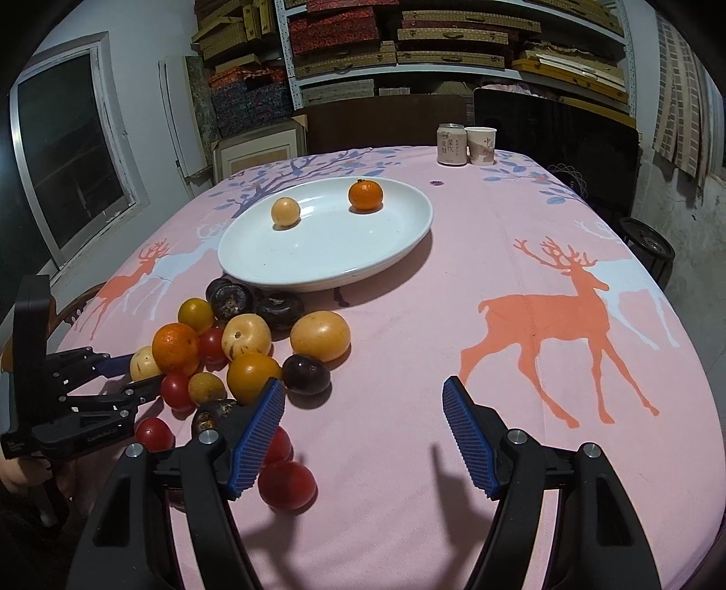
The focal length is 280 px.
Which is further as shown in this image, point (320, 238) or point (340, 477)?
point (320, 238)

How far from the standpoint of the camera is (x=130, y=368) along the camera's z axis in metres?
0.180

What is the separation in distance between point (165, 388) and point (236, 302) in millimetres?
104

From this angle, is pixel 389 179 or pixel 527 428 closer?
pixel 527 428

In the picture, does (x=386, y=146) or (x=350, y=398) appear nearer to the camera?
(x=350, y=398)

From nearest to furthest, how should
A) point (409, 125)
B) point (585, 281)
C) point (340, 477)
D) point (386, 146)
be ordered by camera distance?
1. point (340, 477)
2. point (585, 281)
3. point (409, 125)
4. point (386, 146)

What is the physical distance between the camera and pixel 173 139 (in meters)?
1.094

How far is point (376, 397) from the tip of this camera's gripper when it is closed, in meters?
0.054

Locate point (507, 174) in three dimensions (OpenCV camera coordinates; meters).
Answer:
(0.287, -0.272, 0.462)

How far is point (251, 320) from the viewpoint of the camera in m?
0.201

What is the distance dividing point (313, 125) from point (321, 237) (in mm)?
1285

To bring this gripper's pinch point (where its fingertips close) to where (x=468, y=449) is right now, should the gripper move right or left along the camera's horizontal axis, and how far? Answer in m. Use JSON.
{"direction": "right", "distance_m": 0.034}

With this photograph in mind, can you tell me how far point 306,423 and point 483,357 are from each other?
5.16 inches

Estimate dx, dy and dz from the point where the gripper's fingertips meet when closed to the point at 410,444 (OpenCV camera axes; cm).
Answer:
(2.6, 4.4, 2.1)

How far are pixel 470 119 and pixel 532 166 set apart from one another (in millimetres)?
849

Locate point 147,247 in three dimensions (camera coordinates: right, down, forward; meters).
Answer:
(-0.412, -0.117, 0.402)

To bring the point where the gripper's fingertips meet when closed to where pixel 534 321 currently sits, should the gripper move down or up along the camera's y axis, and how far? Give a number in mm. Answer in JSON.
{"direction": "up", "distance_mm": 27}

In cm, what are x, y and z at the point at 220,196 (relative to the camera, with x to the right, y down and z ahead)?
(-33.8, -26.3, 55.2)

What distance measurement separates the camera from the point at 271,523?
118 millimetres

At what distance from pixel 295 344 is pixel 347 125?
1.404 m

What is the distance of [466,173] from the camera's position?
0.478 m

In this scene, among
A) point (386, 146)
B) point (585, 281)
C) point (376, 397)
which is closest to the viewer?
point (376, 397)

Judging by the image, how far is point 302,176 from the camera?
22.18 inches

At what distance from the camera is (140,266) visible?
1.195ft

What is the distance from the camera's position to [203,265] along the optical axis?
0.337 m

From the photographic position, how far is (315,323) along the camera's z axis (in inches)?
7.66

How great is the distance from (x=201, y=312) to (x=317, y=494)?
186mm
